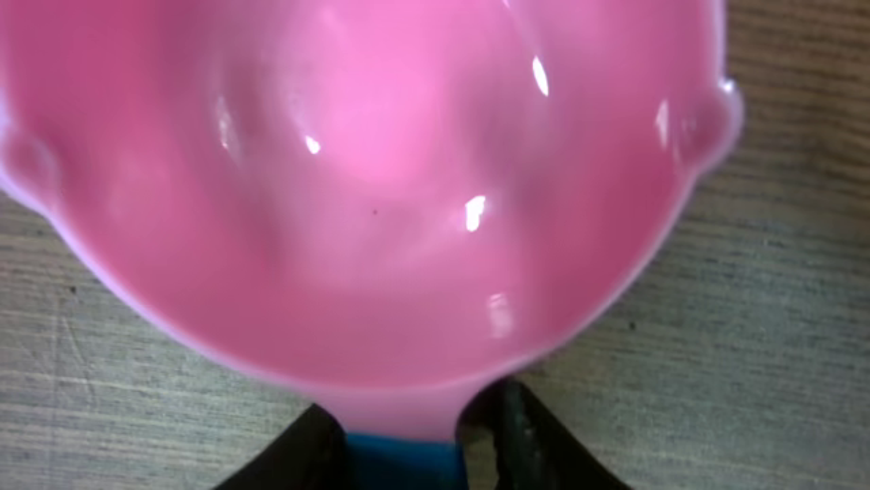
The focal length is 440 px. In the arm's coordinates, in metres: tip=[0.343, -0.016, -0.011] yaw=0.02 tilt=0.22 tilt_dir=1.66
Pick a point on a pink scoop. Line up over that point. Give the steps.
Pink scoop: at (367, 184)
Going straight down, the gripper lands at: (430, 402)
Offset right in the image ~ -0.012 m
Offset up in the image ~ 0.046 m
Image right, in the arm's axes = (cos(yaw), sin(yaw)) = (cos(0.02), sin(0.02)) = (1.000, 0.020)
Image up, in the arm's axes = (-sin(yaw), cos(yaw)) = (-0.020, 1.000)
Move = offset right * image right + offset up * image up = -0.012 * (1.000, 0.020) + 0.046 * (-0.020, 1.000) = (-0.013, 0.046) m
Goal = tip + move = (0.343, -0.016) + (-0.013, 0.046) = (0.330, 0.030) m
Length of the move = sqrt((-0.013)**2 + 0.046**2) = 0.048 m
Lined up before the move (within 0.02 m)? 0.048 >= 0.02, so no
